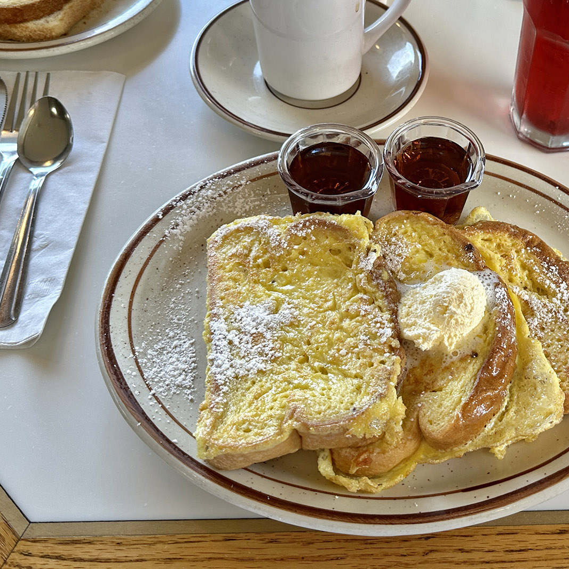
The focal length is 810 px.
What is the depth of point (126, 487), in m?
0.424
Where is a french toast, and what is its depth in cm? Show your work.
Pixel: (454, 376)
Opposite edges: (441, 460), (467, 240)
Size in pixels = √((467 - 441)² + (460 - 240)²) = 222 px
Physical size ≈ 11.5 cm
Depth = focal length · physical size / size in pixels = 810 · 11.5 / 222 = 42.0 cm
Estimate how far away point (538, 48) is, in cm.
54.7
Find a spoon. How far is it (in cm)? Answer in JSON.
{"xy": [40, 163], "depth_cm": 54.0}
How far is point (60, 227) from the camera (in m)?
0.513
